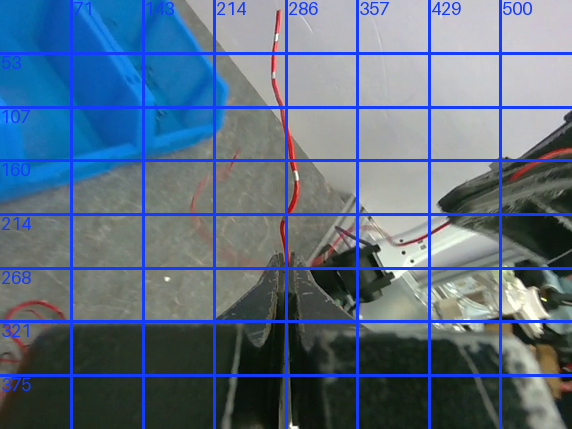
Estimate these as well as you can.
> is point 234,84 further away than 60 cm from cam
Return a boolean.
true
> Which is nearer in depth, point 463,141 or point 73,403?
point 73,403
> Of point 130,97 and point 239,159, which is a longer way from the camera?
point 239,159
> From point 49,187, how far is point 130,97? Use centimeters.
13.6 cm
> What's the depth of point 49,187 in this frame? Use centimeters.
38.4 cm
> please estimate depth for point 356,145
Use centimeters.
79.6 cm
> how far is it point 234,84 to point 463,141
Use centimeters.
48.4 cm
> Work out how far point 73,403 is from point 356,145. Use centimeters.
80.4 cm
